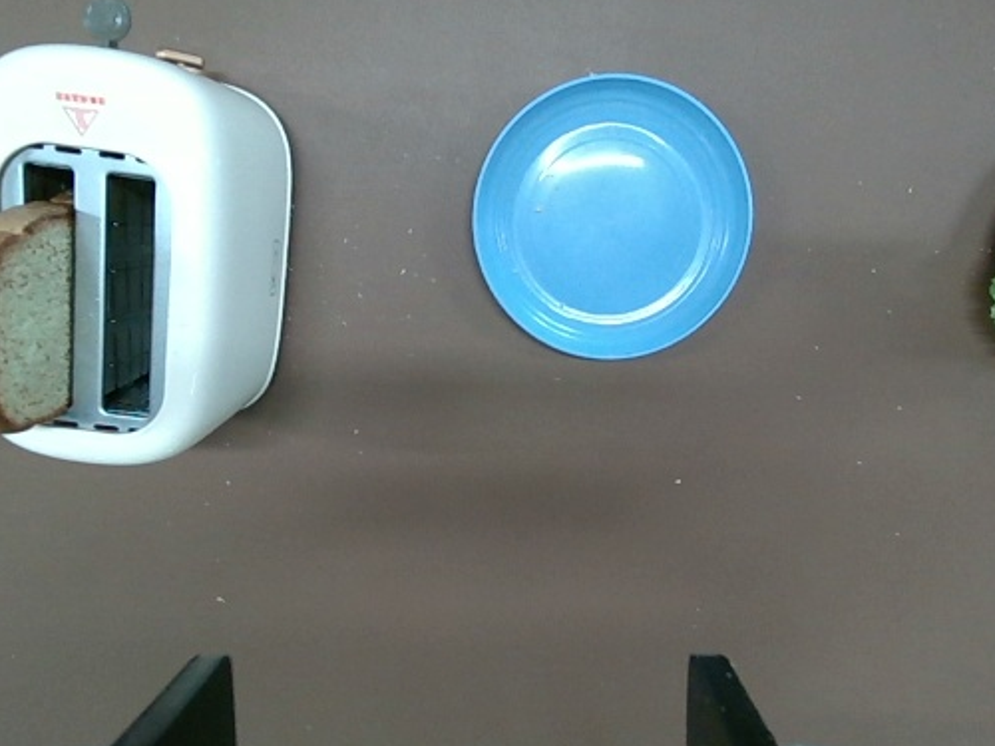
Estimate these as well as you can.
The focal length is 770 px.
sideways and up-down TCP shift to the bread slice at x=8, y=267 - left by 22 centimeters, up by 10 centimeters
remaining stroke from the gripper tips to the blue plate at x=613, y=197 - 41 centimeters
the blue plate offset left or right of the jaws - right by 8 centimeters
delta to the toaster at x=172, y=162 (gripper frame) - left by 16 centimeters, up by 15 centimeters, forward by 24 centimeters
